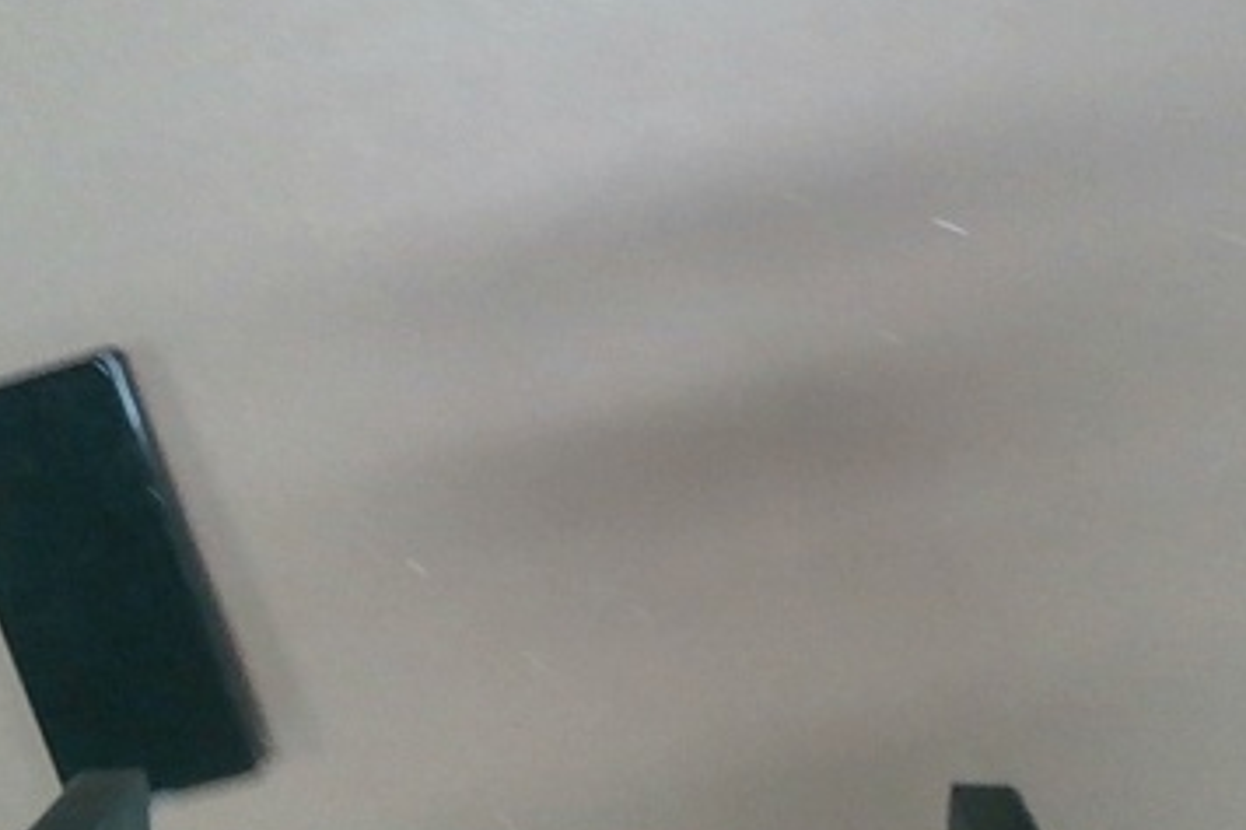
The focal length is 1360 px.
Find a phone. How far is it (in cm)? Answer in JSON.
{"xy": [57, 481], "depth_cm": 46.2}
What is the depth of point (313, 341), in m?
0.457
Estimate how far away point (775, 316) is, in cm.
45.3
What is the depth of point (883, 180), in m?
0.445
